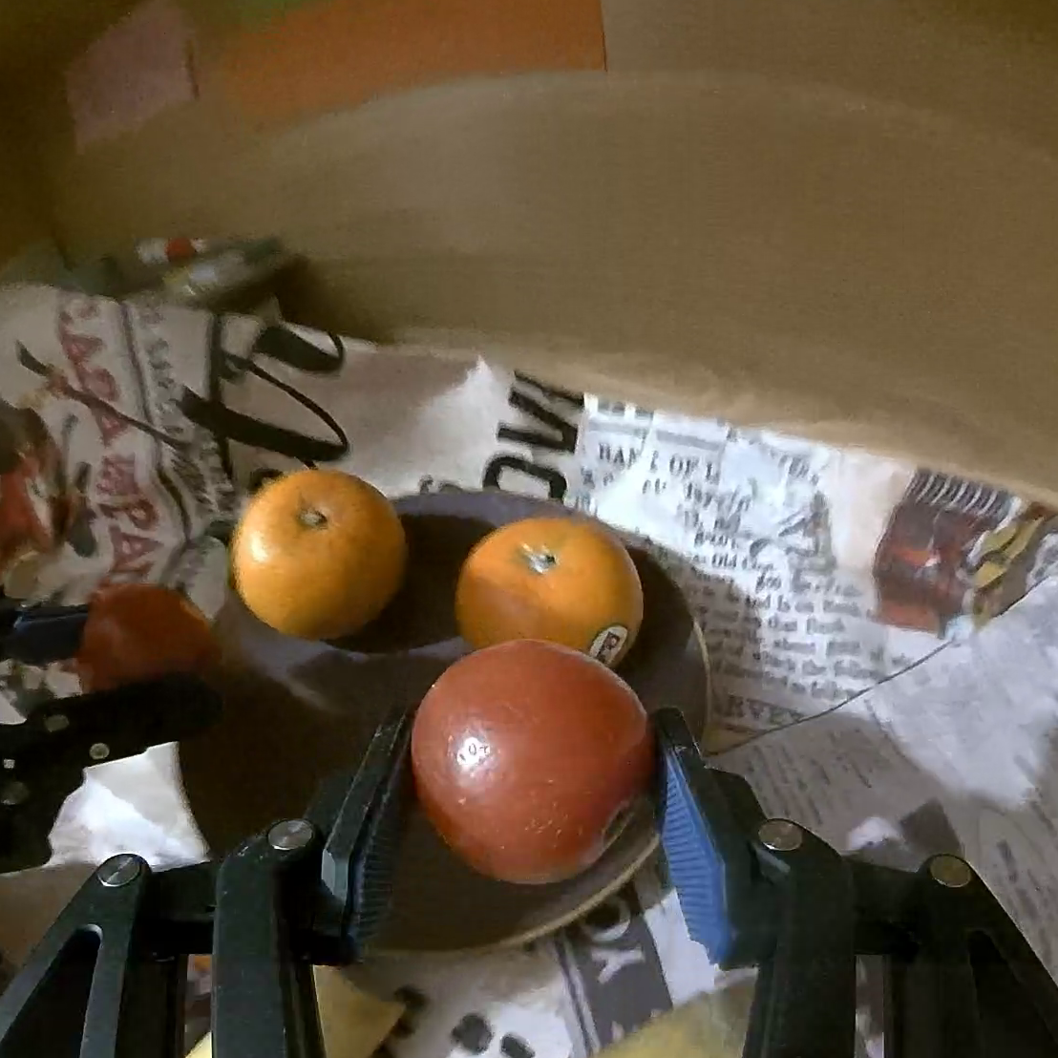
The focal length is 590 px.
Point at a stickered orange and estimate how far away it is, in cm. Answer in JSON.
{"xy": [546, 583], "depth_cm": 18.3}
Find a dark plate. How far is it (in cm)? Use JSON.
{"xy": [670, 636], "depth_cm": 20.6}
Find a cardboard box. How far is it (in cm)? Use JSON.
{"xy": [737, 283], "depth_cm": 22.0}
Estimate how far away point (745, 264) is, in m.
0.21
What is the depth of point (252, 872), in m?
0.06
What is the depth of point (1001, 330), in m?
0.17
